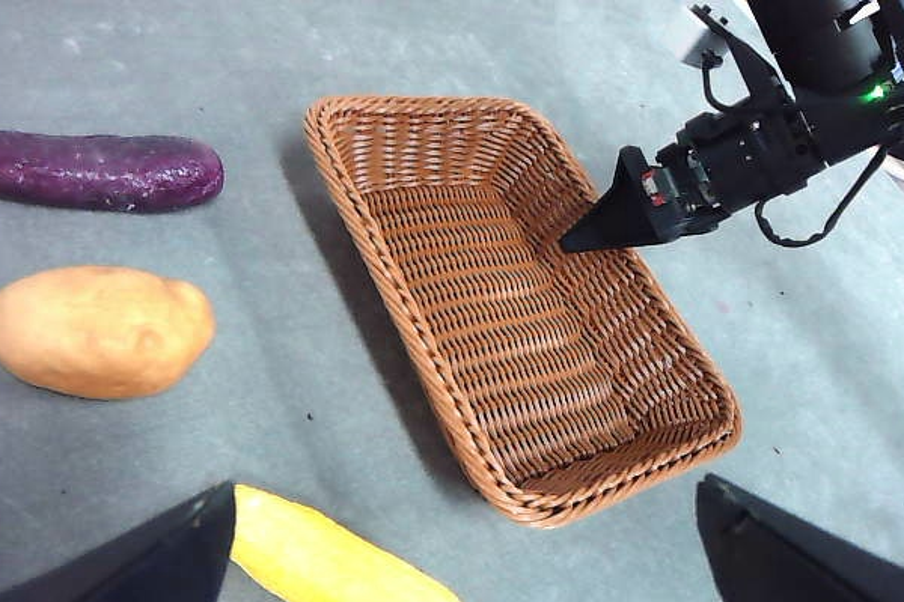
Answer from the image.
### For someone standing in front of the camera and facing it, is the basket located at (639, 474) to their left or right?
left

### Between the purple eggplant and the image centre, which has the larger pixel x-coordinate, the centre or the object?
the centre

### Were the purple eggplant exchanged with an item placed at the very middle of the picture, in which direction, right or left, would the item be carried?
left

